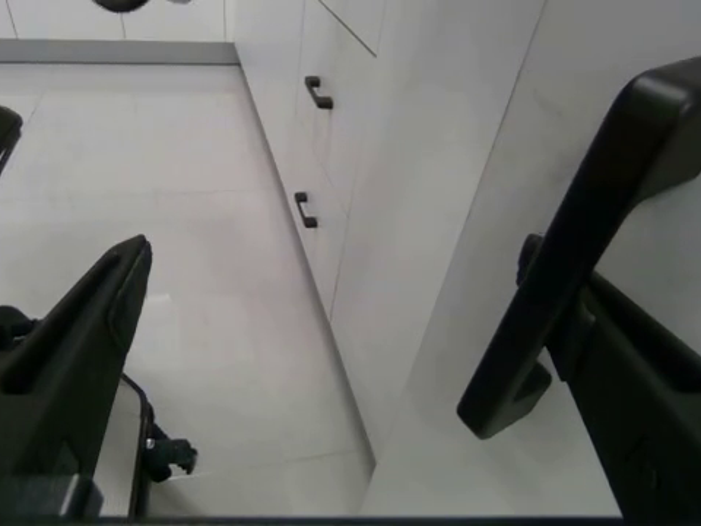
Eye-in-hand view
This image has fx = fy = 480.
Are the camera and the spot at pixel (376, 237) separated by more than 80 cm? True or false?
false
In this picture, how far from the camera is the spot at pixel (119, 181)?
124.1 cm
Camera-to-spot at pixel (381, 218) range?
53.0 cm
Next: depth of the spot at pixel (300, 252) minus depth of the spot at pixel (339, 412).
29.9 cm
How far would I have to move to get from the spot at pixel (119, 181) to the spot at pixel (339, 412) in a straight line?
89.9 cm
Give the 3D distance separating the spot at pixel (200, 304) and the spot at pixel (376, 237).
52.8 cm
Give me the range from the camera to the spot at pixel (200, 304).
94.0 cm
